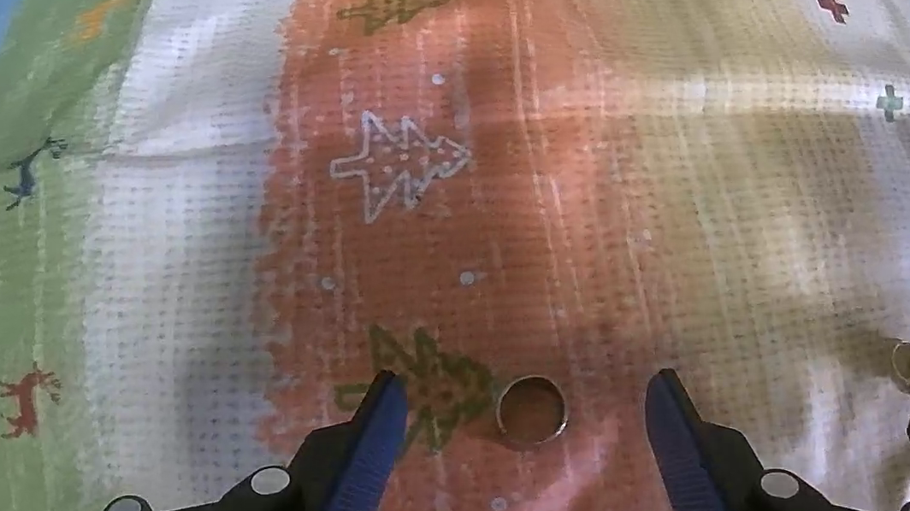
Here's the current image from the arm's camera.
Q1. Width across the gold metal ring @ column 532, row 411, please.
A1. 0.019 metres or so.

